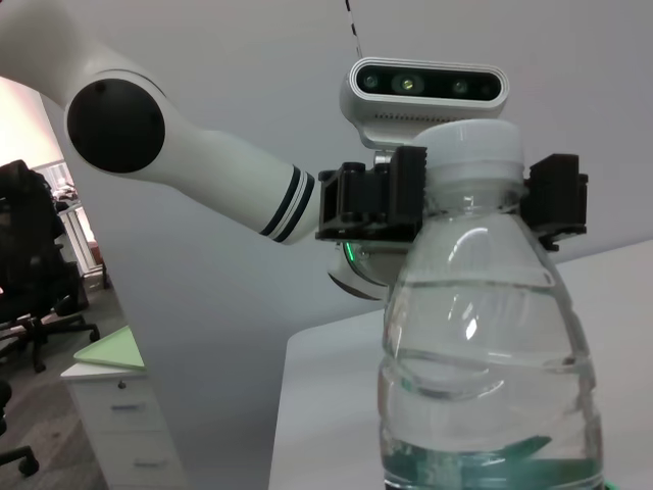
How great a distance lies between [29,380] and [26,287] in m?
0.529

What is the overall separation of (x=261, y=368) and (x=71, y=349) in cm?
306.9

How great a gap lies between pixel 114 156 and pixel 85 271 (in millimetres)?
5193

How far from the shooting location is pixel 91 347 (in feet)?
5.654

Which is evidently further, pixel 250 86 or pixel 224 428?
pixel 224 428

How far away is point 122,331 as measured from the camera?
5.888 feet

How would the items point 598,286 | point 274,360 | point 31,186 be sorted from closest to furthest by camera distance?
point 598,286
point 274,360
point 31,186

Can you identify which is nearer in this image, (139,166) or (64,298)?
(139,166)

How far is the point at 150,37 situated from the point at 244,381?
1.541 feet

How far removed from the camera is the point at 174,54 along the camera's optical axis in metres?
0.768

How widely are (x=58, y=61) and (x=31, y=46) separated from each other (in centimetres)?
1.8

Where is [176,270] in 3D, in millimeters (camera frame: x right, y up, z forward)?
(-211, -31, 833)

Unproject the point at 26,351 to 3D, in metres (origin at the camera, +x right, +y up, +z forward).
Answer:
(-1.846, -0.631, 3.752)

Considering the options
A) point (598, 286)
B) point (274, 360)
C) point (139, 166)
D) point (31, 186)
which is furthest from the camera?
point (31, 186)

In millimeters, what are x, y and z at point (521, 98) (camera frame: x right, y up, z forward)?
(240, 189, 793)

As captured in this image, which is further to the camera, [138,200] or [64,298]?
[64,298]

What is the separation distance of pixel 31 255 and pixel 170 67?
307.3cm

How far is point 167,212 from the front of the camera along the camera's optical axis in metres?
0.814

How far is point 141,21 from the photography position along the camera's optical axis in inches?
29.77

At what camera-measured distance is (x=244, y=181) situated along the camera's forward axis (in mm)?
459

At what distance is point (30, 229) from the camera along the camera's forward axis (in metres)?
3.491

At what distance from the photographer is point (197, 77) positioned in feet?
2.548

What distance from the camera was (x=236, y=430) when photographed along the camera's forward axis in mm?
890
